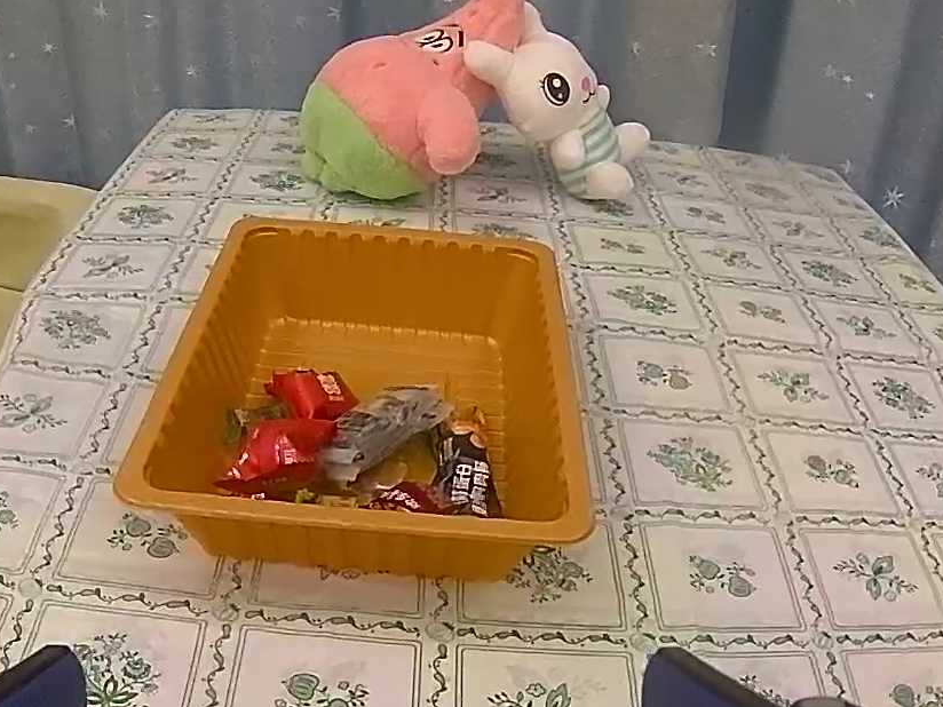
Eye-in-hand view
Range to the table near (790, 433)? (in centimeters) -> 50.9 centimeters
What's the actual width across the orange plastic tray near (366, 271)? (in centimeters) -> 21.3 centimeters
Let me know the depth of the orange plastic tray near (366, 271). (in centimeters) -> 56.1 centimeters
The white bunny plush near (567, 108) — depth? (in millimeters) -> 679 millimeters
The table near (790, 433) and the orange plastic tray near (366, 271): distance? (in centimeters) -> 30.1 centimeters
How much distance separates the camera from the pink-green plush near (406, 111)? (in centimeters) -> 65.0 centimeters
